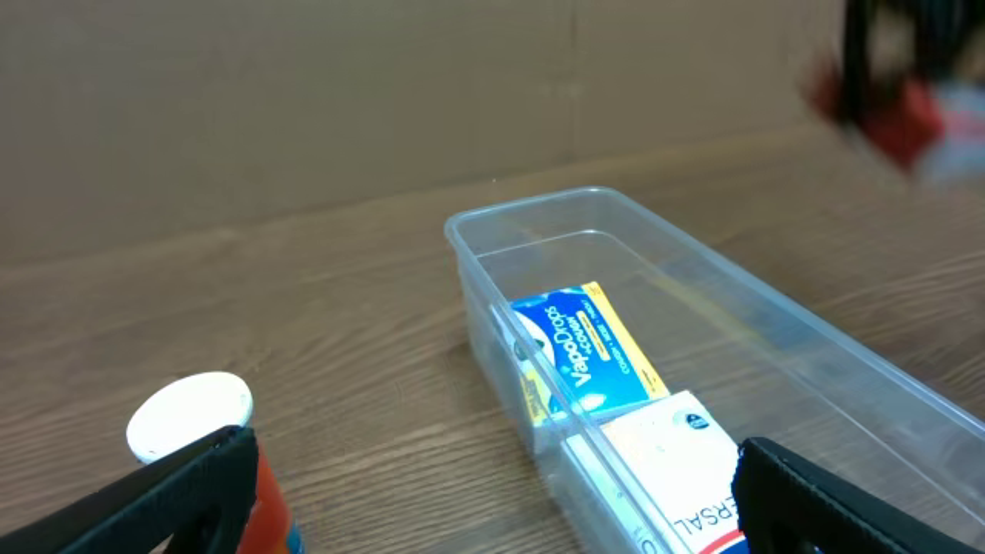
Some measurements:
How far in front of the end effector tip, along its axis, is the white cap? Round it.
5 centimeters
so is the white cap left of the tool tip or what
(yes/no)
yes
